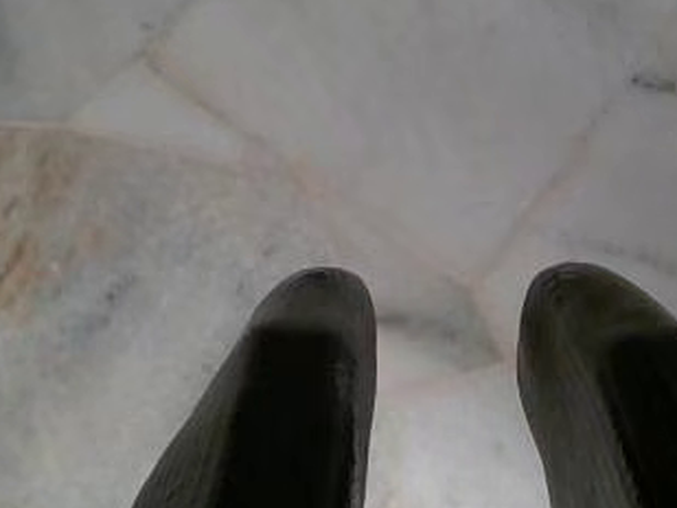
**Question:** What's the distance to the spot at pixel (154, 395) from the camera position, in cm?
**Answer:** The spot at pixel (154, 395) sits about 72.8 centimetres away.

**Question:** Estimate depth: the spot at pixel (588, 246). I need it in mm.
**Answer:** The spot at pixel (588, 246) sits about 650 millimetres away.

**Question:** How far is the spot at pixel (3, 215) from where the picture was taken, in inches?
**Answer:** Roughly 29.8 inches from the viewpoint.

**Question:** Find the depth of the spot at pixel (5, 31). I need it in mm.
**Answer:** Looks like 755 millimetres.

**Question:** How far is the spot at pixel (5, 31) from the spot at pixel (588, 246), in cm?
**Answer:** Around 50.7 centimetres, point to point.

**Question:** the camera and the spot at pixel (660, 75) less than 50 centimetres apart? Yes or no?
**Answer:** No.

